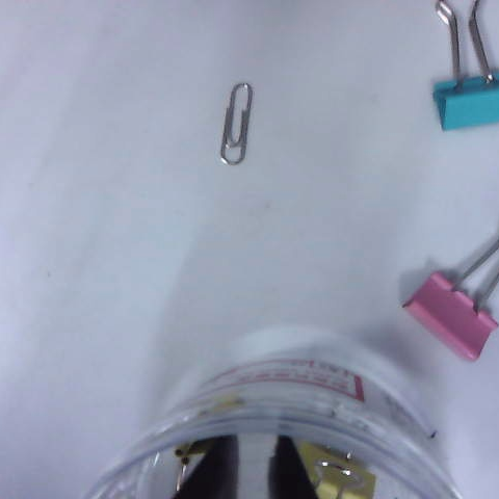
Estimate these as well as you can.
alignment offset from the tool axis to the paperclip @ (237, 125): 2cm to the left / 3cm up.
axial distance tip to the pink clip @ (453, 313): 5cm.
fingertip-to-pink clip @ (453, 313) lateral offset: 5cm to the right.
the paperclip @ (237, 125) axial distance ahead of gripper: 10cm.
